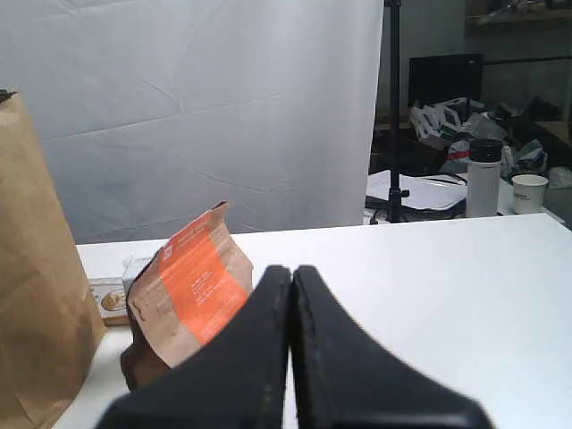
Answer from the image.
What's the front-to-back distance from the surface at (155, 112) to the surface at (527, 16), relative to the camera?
Depth difference is 333.3 centimetres.
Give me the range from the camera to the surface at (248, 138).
Maybe 107.5 centimetres.
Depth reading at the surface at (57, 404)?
38.8 centimetres.
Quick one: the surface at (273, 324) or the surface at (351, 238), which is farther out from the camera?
I'd go with the surface at (351, 238).
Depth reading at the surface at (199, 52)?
The surface at (199, 52) sits about 100.2 centimetres away.
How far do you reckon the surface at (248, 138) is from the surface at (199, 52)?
22.5 centimetres or so.
